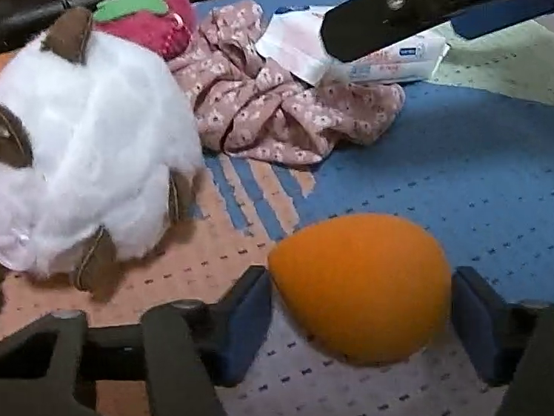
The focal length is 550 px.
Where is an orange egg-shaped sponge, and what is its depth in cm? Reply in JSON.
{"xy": [364, 282], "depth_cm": 12.9}
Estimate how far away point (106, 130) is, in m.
0.141
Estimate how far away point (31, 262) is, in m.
0.137
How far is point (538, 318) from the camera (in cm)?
9.6
